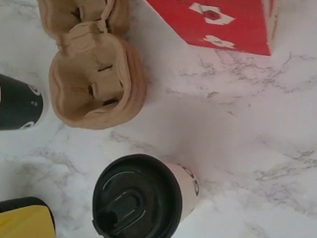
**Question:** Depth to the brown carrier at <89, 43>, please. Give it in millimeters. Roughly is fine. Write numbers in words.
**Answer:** Four hundred seven millimetres

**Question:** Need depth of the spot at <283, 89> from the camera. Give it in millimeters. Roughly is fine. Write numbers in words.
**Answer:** Three hundred eighty-two millimetres

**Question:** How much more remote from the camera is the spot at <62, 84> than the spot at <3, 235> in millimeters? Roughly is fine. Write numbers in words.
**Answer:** Three hundred thirty-nine millimetres

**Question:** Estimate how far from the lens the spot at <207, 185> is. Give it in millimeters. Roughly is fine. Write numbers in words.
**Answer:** Four hundred ten millimetres

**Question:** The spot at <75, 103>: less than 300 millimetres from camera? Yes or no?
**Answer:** No

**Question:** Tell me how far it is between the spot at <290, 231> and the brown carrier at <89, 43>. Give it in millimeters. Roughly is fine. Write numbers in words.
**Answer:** Three hundred thirteen millimetres

